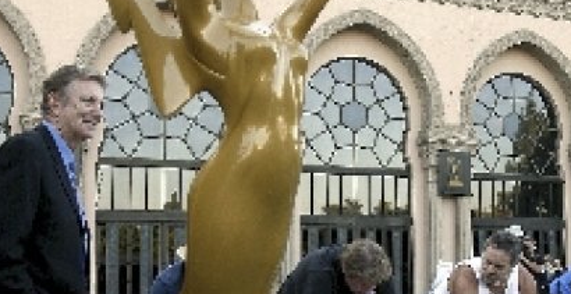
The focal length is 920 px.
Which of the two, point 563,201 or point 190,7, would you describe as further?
point 563,201

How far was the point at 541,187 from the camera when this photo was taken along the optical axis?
72.9ft

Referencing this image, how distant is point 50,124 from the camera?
311 cm

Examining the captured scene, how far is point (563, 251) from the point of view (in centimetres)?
2230

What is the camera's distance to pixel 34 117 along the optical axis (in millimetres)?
17268

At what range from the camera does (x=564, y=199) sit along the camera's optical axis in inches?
880

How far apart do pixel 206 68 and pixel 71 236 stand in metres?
0.69

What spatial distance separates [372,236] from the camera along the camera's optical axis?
66.9 ft

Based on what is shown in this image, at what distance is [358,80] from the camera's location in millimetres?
20526

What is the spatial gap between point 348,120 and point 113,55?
5357 millimetres

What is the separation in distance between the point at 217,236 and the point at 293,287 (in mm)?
2098

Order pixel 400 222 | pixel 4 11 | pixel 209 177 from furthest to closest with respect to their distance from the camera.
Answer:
pixel 400 222, pixel 4 11, pixel 209 177

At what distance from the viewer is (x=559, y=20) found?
2219 centimetres

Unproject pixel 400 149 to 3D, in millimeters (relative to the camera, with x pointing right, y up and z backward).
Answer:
(2630, -64, -20922)

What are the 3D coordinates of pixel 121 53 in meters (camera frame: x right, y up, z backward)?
(-3.26, 1.86, -18.53)

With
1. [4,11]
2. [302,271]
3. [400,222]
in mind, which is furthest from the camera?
[400,222]

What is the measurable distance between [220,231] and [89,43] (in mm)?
15649

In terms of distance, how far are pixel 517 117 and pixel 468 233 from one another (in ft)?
11.4

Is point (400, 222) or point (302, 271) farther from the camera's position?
point (400, 222)

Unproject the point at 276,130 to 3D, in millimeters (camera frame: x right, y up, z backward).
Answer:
(-27, 50, -2761)

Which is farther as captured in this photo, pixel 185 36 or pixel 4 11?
pixel 4 11

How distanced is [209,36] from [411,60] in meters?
17.9

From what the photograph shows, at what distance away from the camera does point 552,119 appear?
22.5 m
